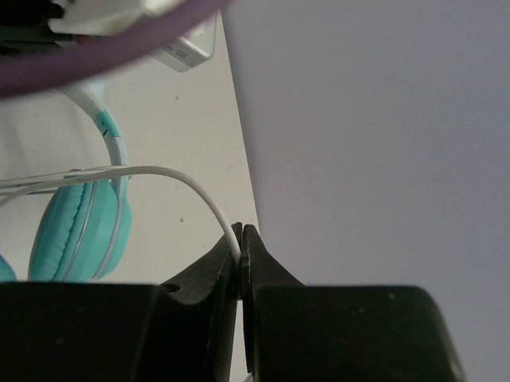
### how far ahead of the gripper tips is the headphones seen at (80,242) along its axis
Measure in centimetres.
About 2.7cm.

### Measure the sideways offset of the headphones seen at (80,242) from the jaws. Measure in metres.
Approximately 0.113m to the left.

